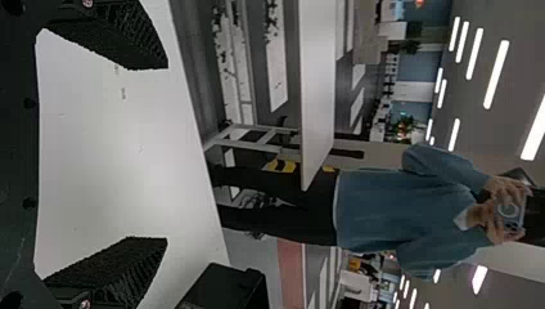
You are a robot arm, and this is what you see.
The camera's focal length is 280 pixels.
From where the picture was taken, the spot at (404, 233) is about 1.28 meters away.
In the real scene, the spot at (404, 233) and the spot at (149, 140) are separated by 1.21 meters, point to point.
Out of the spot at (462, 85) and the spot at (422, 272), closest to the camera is the spot at (422, 272).
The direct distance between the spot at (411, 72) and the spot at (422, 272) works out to 11.04 meters.
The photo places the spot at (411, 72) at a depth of 10.54 meters.
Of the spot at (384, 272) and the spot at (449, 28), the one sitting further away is the spot at (449, 28).
